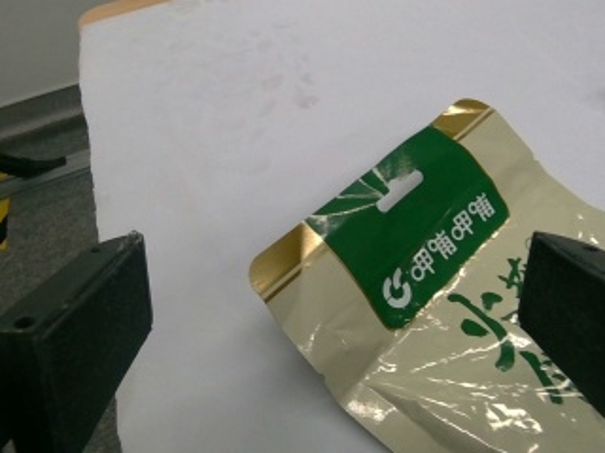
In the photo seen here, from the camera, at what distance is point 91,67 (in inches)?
10.92

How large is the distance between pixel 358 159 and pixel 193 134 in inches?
3.57

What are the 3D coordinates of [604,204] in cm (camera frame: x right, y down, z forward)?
(12.3, -0.9, 17.1)

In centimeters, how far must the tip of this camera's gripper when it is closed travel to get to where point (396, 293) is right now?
4.2

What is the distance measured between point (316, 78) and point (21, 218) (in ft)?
3.702

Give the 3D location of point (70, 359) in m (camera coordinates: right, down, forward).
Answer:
(-0.036, 0.021, 0.062)

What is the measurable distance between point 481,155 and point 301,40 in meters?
0.160

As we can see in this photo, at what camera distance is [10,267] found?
3.197ft

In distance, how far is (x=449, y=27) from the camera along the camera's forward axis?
0.264 meters

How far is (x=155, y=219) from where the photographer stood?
0.615 feet

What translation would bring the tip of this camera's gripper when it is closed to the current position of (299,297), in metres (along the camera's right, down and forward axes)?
(-0.007, 0.015, 0.015)

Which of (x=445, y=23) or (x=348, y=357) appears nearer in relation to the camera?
(x=348, y=357)

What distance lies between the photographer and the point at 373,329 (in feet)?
0.452

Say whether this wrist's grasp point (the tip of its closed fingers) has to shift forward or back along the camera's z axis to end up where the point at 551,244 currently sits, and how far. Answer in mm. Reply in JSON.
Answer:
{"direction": "back", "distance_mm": 25}

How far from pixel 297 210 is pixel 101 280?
0.386ft

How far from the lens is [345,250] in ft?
0.448

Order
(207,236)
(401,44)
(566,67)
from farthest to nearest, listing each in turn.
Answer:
(401,44) > (566,67) > (207,236)

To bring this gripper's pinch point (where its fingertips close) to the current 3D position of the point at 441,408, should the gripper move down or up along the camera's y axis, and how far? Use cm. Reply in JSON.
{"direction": "down", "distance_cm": 4.9}

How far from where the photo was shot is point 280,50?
0.877ft

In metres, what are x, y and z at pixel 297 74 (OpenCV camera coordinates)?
(-0.003, -0.092, 0.249)

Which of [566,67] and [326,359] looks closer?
[326,359]

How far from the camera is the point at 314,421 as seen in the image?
0.426 feet

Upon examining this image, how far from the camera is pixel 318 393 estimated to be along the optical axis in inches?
5.32

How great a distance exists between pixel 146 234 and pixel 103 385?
4.70 inches

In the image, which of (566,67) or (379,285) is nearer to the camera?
(379,285)

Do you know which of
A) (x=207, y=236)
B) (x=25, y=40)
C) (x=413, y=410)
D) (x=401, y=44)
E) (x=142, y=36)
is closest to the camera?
(x=413, y=410)

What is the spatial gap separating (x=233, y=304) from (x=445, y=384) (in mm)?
79
